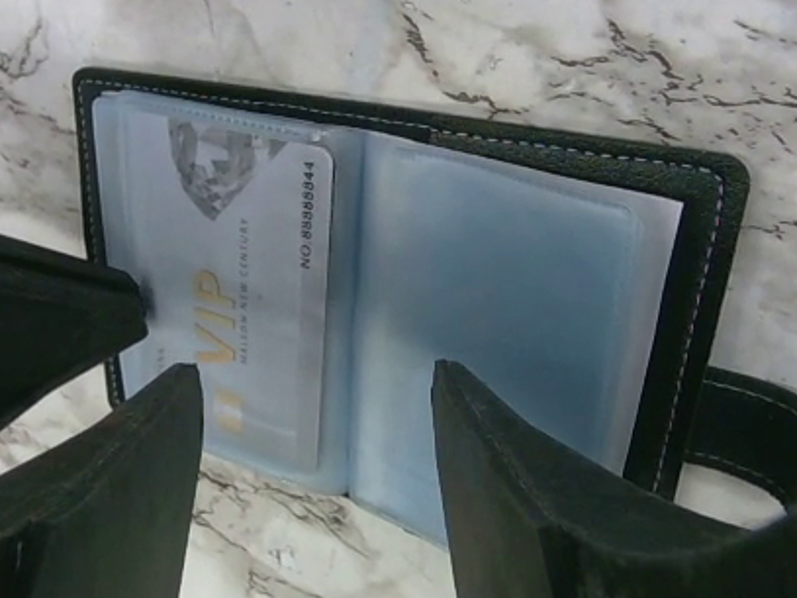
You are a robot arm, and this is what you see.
If the greyish credit card located at (230, 202) gets towed away from the middle of the image, which side goes last, left or right?
=> right
Where, left or right, would the greyish credit card located at (230, 202) be in a left-right mirrored copy of the picture?
=> right
